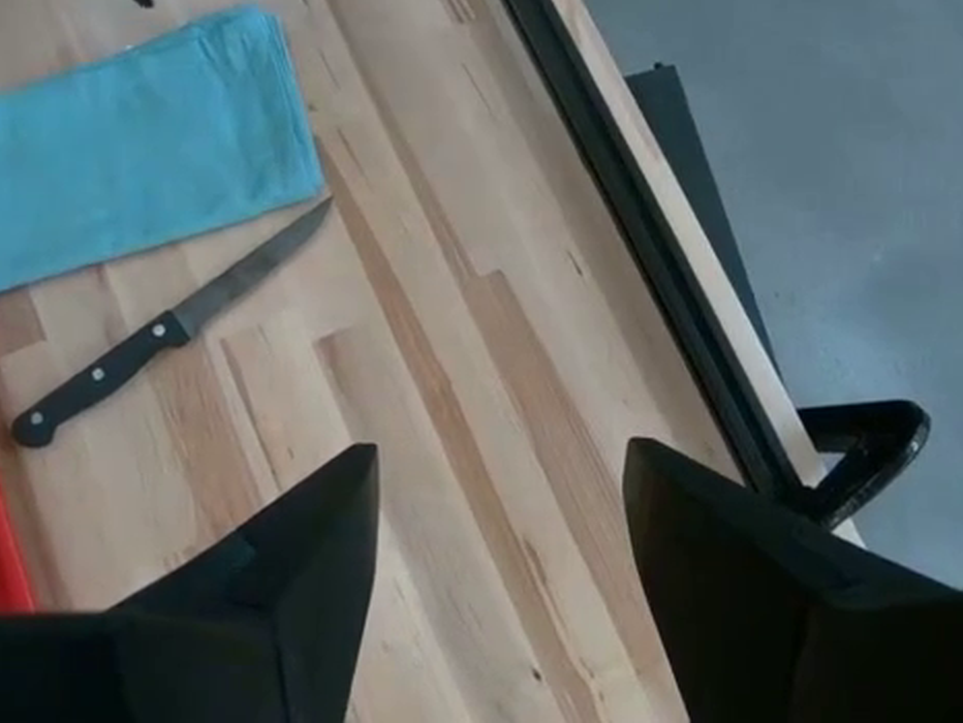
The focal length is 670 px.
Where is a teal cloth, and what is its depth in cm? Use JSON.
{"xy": [141, 151], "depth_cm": 38.2}
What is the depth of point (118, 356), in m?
0.359
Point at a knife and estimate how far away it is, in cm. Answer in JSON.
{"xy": [172, 329], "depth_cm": 36.3}
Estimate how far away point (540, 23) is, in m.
0.391
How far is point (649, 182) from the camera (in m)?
0.368
